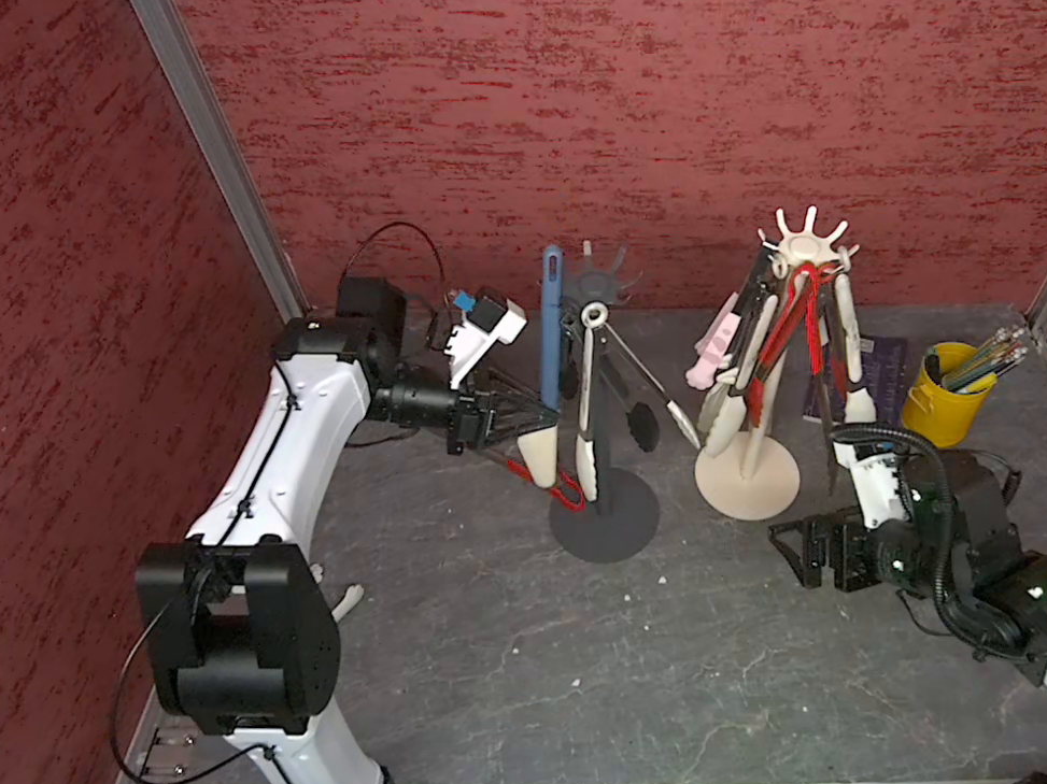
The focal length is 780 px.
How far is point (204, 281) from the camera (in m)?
1.010
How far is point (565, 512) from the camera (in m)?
1.003
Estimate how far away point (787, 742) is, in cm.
83.5
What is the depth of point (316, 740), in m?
0.534
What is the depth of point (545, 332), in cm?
71.2
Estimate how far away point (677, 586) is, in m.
0.949
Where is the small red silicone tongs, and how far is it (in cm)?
(810, 273), 70.4 cm
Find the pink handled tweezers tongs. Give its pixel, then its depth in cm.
(712, 352), 80.0 cm
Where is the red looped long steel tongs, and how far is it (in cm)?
(819, 278), 71.8 cm
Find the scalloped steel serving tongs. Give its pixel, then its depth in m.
(724, 404), 0.822 m
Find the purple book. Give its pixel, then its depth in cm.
(886, 365), 116.0 cm
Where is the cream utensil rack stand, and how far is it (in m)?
(747, 478), 1.038 m
